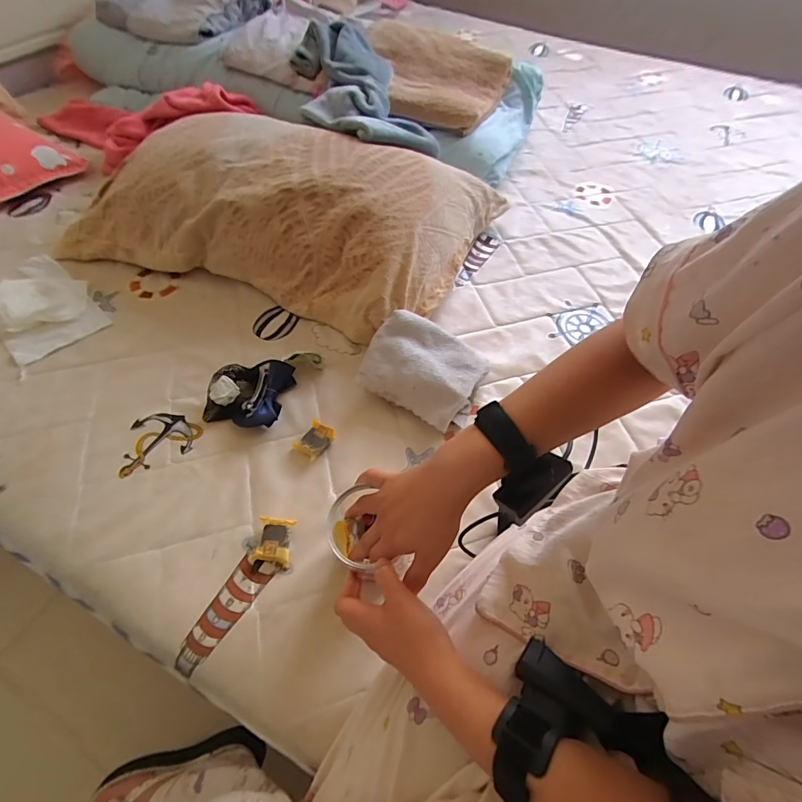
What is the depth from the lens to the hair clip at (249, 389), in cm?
61.1
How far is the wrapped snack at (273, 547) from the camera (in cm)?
50.4
